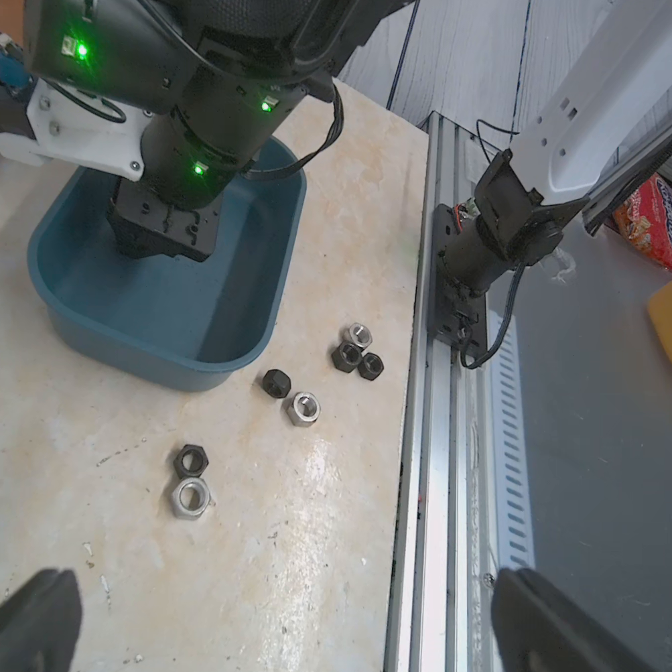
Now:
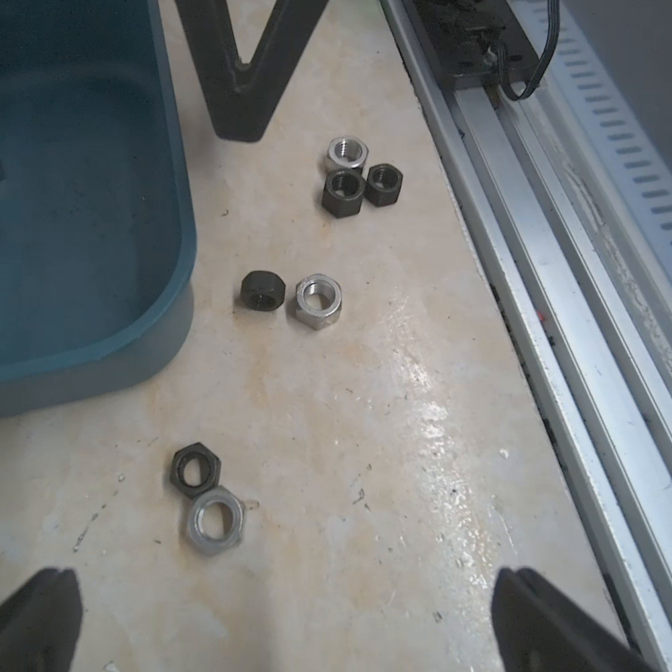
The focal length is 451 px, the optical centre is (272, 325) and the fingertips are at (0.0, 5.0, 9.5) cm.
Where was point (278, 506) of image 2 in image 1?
[226, 512]
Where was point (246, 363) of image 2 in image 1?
[245, 418]
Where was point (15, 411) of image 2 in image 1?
[101, 359]
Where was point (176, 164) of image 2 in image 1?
[278, 289]
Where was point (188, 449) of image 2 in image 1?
[193, 447]
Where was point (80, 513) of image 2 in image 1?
[110, 445]
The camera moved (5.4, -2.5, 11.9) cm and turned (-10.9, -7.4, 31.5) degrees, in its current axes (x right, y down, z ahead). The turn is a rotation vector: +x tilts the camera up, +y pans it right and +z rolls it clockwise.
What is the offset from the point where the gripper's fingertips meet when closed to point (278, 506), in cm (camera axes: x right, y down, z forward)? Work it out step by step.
Match in image 1: (226, 512)
Lens distortion: small
Corrected for the turn = (226, 512) rotated by (10.9, 7.4, -31.5) degrees = (360, 404)
Shift in y = 404 - 506 = -102 px
Pixels from centre = 404 - 325 = 79 px
Depth = (focal length * move down - pixels from centre * move ahead) / shift = (451 * (-2.5) - 79 * 11.9) / (-102) = (-1127.5 - 940.1) / (-102) = -2067.6 / (-102) = 20.3 cm
Right of the camera: about 0.3 cm
Down from the camera: about 7.6 cm
Offset = (right, down, depth) - fingertips = (0.3, 7.6, 20.3) - (0.0, 5.0, 9.5) = (0.3, 2.6, 10.8) cm
Would closing now pinch that exact spot? no
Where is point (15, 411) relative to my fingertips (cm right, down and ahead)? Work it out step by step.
Match in image 1: (101, 359)
Lens distortion: small
Corrected for the turn = (101, 359) rotated by (10.9, 7.4, -31.5) degrees = (182, 343)
Shift in x = 182 - 15 = 167 px
Pixels from centre = 182 - 272 = -90 px
Depth = (focal length * move right - pixels from centre * move ahead) / shift = (451 * 5.4 - (-90) * 11.9) / 167 = (2435.4 - (-1071)) / 167 = 3506.4 / 167 = 21.0 cm
Right of the camera: about -12.0 cm
Down from the camera: about 3.7 cm
Offset = (right, down, depth) - fingertips = (-12.0, 3.7, 21.0) - (0.0, 5.0, 9.5) = (-12.0, -1.3, 11.5) cm
Would closing now pinch that exact spot? no
